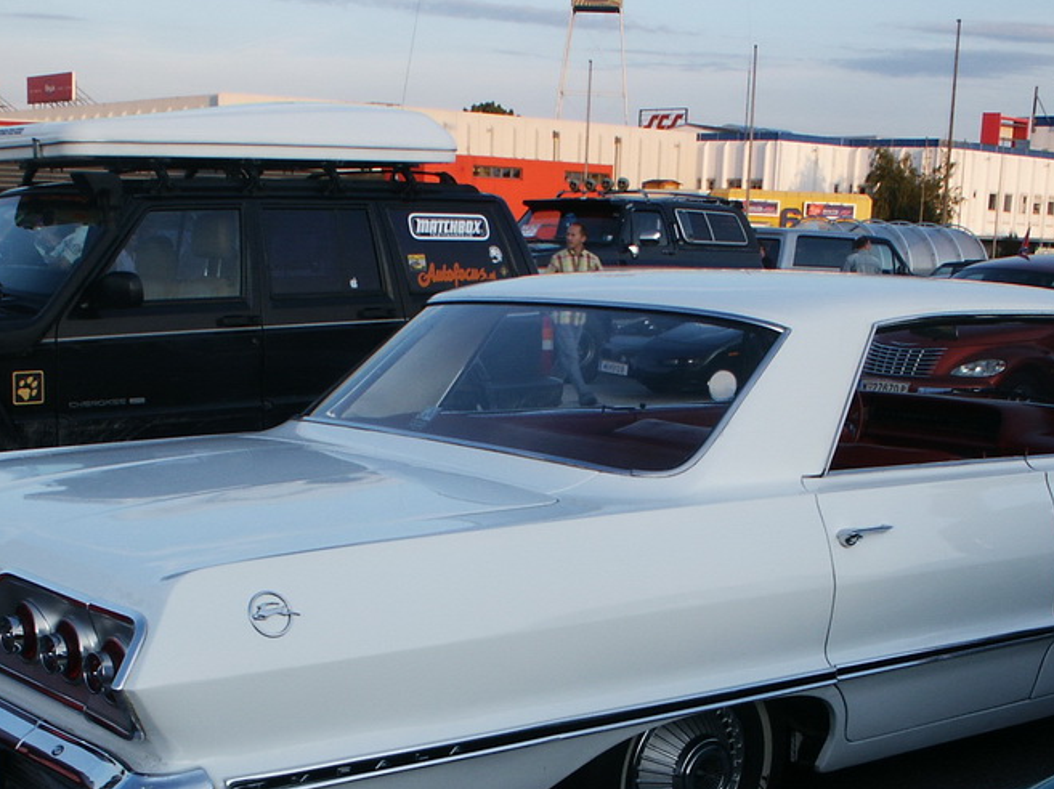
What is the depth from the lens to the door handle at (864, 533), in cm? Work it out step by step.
Edges: (835, 536), (893, 527)
True span parallel to the image plane: about 13.6 cm
Span in the image = sqrt((893 - 835)^2 + (536 - 527)^2) = 59 px
Focal length: about 1660 px
Distance = focal length * true span / span in the image = 1660 * 13.6 / 59 = 382.6 cm
